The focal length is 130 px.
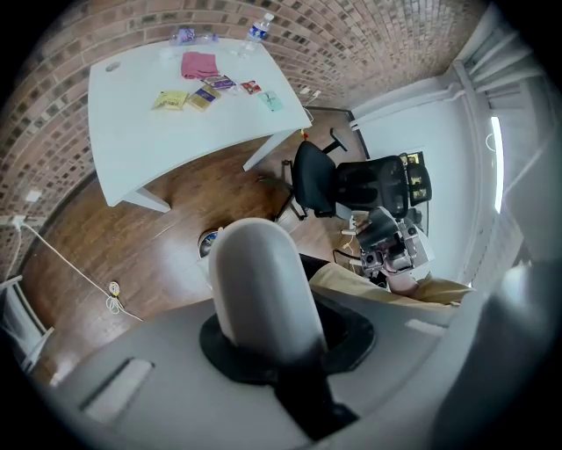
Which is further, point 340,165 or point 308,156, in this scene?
point 340,165

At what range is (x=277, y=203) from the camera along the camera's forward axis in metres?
1.335

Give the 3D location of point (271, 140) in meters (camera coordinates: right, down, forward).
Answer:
(-0.070, -0.475, 0.720)

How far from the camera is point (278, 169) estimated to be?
52.95 inches

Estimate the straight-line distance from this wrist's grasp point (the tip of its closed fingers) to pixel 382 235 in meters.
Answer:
0.236

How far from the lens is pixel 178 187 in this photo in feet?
2.692

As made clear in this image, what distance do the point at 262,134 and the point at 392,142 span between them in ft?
10.636

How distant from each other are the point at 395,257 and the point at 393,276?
2.99 inches

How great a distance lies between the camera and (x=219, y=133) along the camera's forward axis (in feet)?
1.080

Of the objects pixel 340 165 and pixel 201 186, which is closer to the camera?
pixel 201 186

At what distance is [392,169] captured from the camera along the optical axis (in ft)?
2.772

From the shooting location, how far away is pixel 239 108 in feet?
1.166

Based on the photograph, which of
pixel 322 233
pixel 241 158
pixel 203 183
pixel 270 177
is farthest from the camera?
pixel 322 233

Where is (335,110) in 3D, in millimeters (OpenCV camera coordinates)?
(1043, -2186, 2099)

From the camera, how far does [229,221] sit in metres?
1.054

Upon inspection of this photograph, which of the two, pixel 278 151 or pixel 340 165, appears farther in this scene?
pixel 278 151

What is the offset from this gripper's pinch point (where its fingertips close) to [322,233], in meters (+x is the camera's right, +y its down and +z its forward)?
(0.522, 0.129, 1.639)

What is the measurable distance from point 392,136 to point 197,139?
3.420m

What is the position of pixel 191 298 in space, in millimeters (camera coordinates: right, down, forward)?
(-728, 626, 841)

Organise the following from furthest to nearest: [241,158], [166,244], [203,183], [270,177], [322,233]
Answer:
[322,233] > [270,177] > [241,158] > [203,183] > [166,244]

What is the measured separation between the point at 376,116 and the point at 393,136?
0.559 m

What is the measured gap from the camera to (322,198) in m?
0.944

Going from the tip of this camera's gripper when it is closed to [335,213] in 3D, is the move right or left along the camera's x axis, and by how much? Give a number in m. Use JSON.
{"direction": "right", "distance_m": 0.282}

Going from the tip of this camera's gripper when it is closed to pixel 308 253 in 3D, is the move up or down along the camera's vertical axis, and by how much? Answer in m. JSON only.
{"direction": "down", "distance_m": 0.361}

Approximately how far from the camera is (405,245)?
8.20 inches

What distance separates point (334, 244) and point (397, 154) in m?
2.532

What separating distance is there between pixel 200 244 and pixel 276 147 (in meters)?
1.198
